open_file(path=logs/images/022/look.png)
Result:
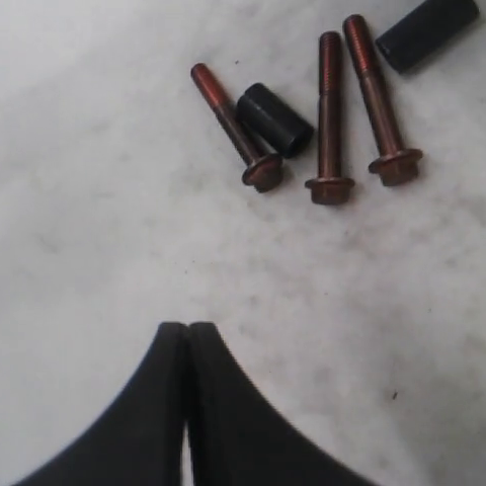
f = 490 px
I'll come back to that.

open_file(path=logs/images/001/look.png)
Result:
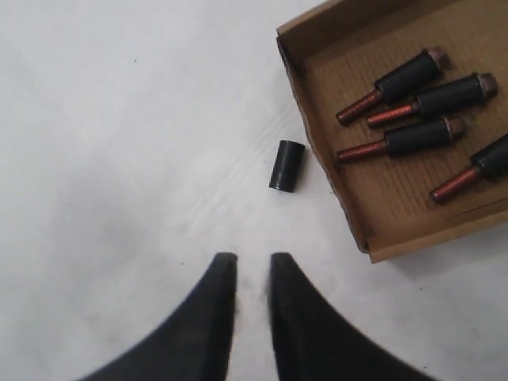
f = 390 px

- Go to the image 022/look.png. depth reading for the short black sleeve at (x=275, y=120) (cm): 21.1
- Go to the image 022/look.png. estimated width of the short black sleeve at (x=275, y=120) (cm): 1.7
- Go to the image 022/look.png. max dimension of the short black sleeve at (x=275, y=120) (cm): 3.6
